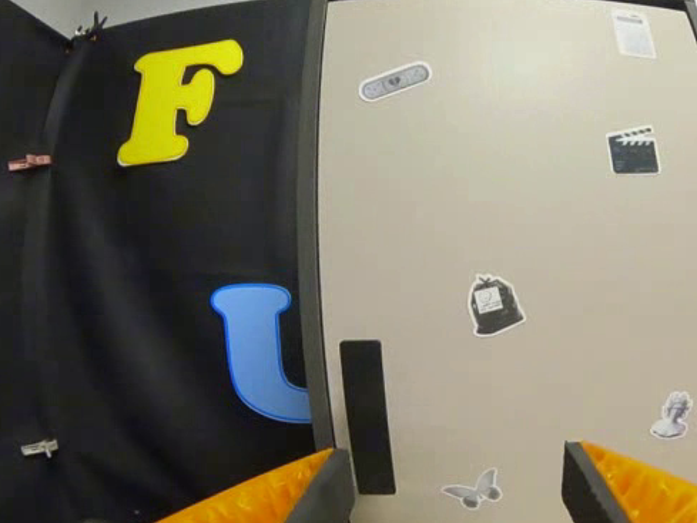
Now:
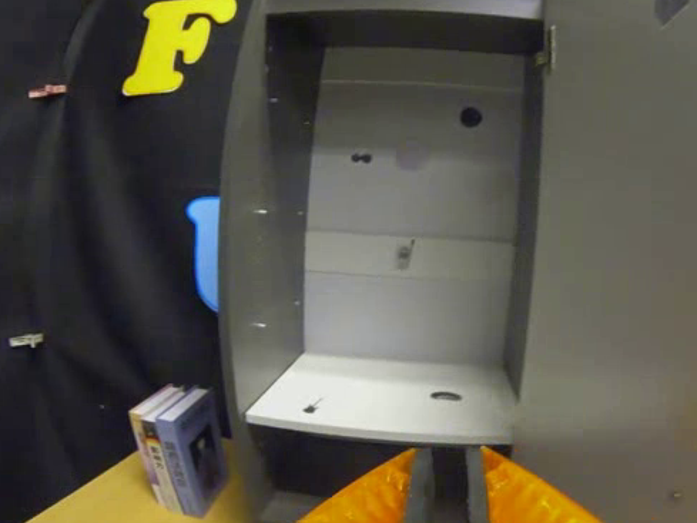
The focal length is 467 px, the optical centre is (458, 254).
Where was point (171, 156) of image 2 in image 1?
[185, 234]
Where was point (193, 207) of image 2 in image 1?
[218, 295]
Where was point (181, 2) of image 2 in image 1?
[178, 52]
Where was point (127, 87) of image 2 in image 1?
[123, 156]
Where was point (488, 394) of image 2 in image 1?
hidden
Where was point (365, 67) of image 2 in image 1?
hidden
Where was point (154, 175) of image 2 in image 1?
[166, 259]
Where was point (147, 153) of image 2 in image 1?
[154, 232]
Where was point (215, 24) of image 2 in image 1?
[221, 76]
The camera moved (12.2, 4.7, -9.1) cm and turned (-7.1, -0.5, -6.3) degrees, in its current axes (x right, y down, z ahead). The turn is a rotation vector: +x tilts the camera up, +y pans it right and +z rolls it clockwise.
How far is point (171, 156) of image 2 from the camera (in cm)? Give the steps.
Same point in image 1: (185, 234)
Lens distortion: too large to triangulate
Depth by eye ≈ 82.0 cm
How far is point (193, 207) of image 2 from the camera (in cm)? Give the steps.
Same point in image 1: (218, 295)
Lens distortion: too large to triangulate
Depth by eye ≈ 83.6 cm
